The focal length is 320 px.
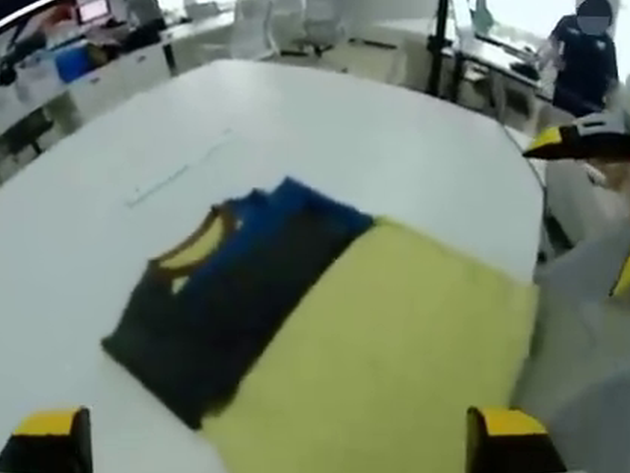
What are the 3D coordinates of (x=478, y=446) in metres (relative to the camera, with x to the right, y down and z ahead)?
(0.054, 0.062, 0.075)

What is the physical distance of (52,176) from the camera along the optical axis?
0.589 meters

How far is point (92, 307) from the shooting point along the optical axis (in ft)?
1.071

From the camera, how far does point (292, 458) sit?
21.9 centimetres

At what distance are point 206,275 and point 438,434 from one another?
30.3cm

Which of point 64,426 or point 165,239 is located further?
point 165,239

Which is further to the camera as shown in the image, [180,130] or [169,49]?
[169,49]

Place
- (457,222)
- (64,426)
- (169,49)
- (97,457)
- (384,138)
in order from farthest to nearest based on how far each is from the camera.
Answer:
1. (169,49)
2. (384,138)
3. (457,222)
4. (97,457)
5. (64,426)

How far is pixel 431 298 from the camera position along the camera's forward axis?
0.336 meters

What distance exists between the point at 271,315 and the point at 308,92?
0.643 m

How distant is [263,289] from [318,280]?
6.1 centimetres

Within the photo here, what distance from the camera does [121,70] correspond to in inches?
71.09

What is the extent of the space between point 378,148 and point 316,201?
0.201m

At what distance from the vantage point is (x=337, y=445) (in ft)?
0.751

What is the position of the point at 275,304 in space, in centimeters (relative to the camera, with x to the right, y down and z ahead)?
(-4.1, 7.1, 33.1)

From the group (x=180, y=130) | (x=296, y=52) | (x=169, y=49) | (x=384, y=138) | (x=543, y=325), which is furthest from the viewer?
(x=296, y=52)

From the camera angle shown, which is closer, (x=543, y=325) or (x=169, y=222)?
(x=543, y=325)

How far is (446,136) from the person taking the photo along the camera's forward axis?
0.611 m

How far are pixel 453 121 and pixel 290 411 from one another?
2.272 ft

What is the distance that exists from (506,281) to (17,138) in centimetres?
348.2

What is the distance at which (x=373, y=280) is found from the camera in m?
0.354

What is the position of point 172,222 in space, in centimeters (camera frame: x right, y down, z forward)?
(-20.3, -2.3, 43.2)

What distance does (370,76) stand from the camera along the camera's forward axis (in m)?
3.195
